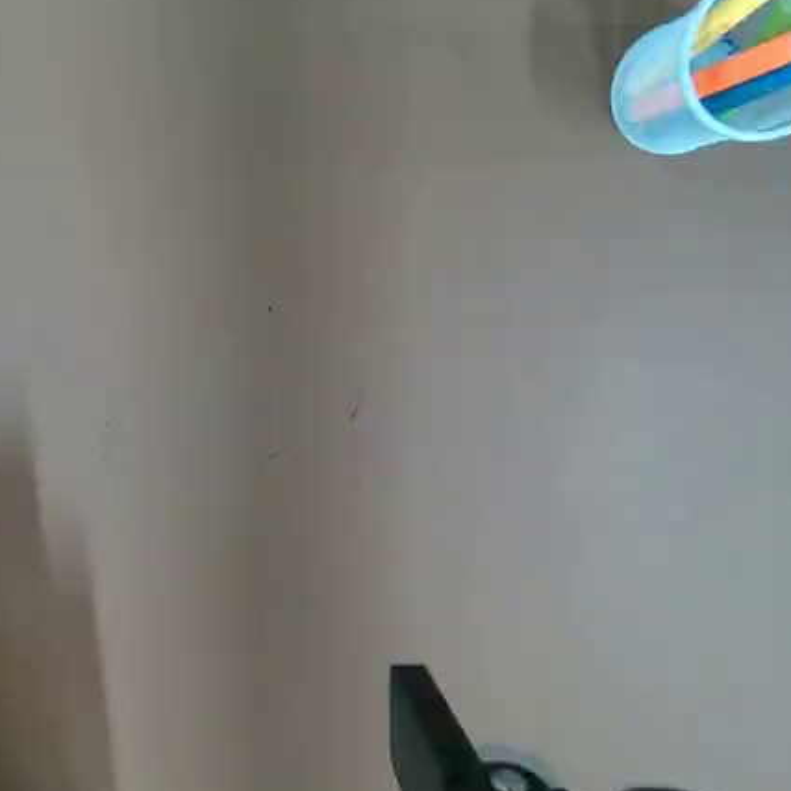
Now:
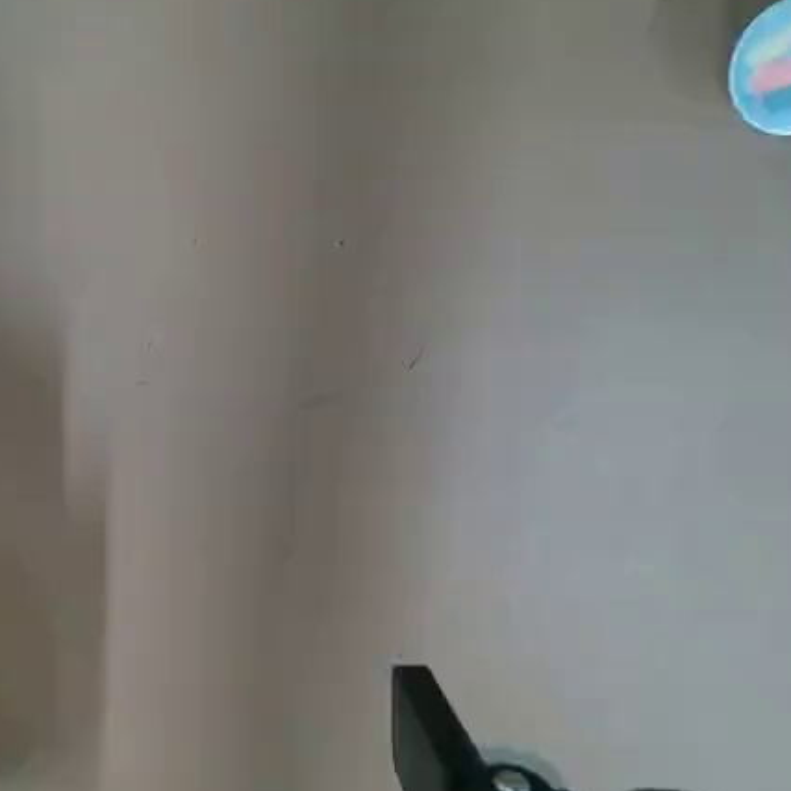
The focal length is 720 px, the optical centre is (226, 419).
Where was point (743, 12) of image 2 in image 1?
[613, 49]
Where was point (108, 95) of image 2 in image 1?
[36, 203]
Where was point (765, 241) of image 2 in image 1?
[676, 254]
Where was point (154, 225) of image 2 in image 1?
[94, 314]
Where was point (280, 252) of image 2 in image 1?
[214, 324]
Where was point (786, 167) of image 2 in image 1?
[682, 182]
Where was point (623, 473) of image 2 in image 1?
[577, 490]
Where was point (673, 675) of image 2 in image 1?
[662, 682]
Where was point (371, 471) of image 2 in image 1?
[331, 517]
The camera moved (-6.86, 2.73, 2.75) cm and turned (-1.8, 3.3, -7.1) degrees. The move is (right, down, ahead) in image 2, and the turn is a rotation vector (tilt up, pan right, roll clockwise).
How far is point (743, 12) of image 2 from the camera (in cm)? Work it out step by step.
Match in image 1: (613, 49)
Lens distortion: small
Corrected for the turn = (613, 49) rotated by (1.8, -3.3, 7.1) degrees = (610, 80)
Disparity in x = 610 - 743 = -133 px
Pixels from centre = 610 - 226 = 384 px
Depth = (focal length × move right - pixels from centre × move ahead) / disparity = (720 × (-6.86) - 384 × 2.75) / (-133) = (-4939.2 - 1056) / (-133) = -5995.2 / (-133) = 45.1 cm
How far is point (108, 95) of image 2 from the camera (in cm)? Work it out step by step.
Match in image 1: (36, 203)
Lens distortion: small
Corrected for the turn = (36, 203) rotated by (1.8, -3.3, 7.1) degrees = (19, 149)
Disparity in x = 19 - 108 = -89 px
Pixels from centre = 19 - 226 = -207 px
Depth = (focal length × move right - pixels from centre × move ahead) / disparity = (720 × (-6.86) - (-207) × 2.75) / (-89) = (-4939.2 - (-569.25)) / (-89) = -4369.95 / (-89) = 49.1 cm
